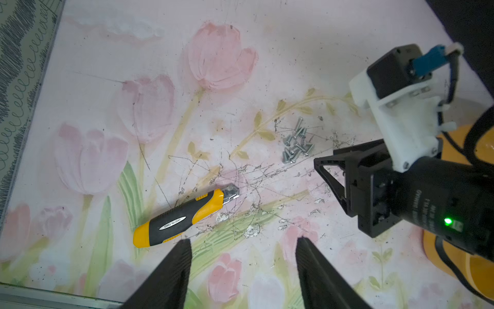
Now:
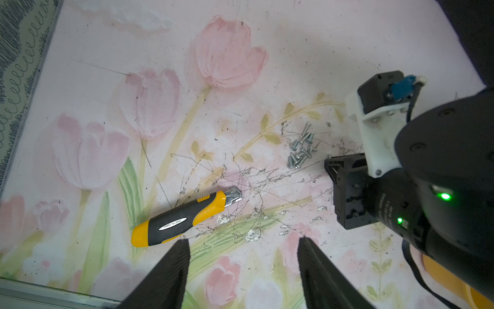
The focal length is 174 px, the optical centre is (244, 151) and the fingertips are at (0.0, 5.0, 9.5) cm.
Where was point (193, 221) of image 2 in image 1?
[192, 220]
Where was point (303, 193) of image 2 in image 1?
[299, 187]
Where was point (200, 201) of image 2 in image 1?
[198, 200]
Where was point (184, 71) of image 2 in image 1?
[177, 76]
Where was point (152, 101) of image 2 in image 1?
[149, 106]
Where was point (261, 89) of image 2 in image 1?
[253, 88]
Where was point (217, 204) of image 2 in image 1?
[215, 202]
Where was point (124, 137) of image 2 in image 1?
[123, 142]
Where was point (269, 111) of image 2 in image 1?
[262, 109]
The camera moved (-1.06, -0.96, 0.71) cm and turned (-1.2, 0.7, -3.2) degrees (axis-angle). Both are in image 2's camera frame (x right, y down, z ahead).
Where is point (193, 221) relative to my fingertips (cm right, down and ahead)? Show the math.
Same point in image 1: (192, 220)
Lens distortion: small
With the camera's turn undone = (192, 220) rotated by (1.2, -0.7, 3.2) degrees = (186, 213)
Parallax in y = 213 - 221 = -8 px, too small to triangulate
Depth by eye ≈ 24.3 cm
Right of the camera ≈ -7.0 cm
Down from the camera ≈ 9.2 cm
From the fingertips = (right, down, depth) - fingertips = (-7.0, 9.2, 24.3) - (0.0, 5.0, 9.5) = (-7.0, 4.2, 14.8) cm
Is that point where the fingertips would close? no
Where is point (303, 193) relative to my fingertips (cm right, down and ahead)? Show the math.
Same point in image 1: (299, 187)
Lens distortion: small
With the camera's turn undone = (299, 187) rotated by (1.2, -0.7, 3.2) degrees = (294, 186)
Parallax in x = 294 - 303 = -9 px, too small to triangulate
Depth by eye ≈ 28.1 cm
Right of the camera ≈ 9.6 cm
Down from the camera ≈ 6.4 cm
From the fingertips = (right, down, depth) - fingertips = (9.6, 6.4, 28.1) - (0.0, 5.0, 9.5) = (9.6, 1.4, 18.6) cm
Is that point where the fingertips would close? no
